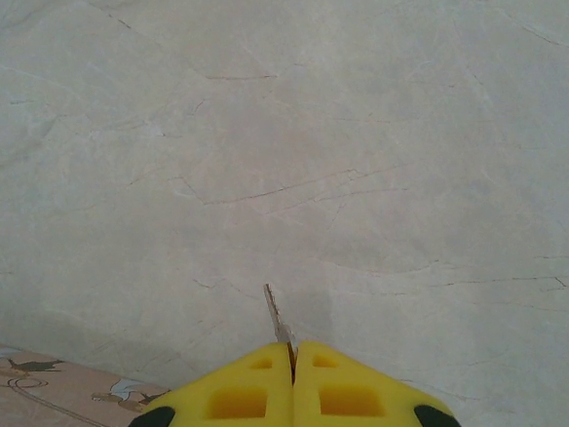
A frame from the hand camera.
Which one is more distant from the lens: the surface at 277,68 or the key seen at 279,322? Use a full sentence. Of the surface at 277,68 and the key seen at 279,322, the more remote from the camera is the surface at 277,68.
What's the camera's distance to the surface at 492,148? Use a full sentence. The surface at 492,148 appears at a camera distance of 18.6 cm.
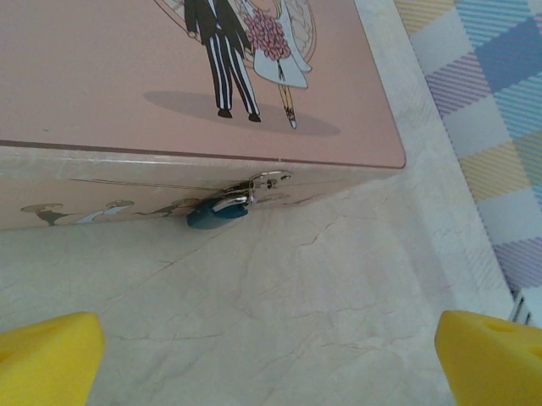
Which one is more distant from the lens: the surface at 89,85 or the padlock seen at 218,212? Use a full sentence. Of the surface at 89,85 and the padlock seen at 218,212, the more remote from the camera is the padlock seen at 218,212.
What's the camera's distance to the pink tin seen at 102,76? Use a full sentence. The pink tin seen at 102,76 appears at a camera distance of 9.6 cm.
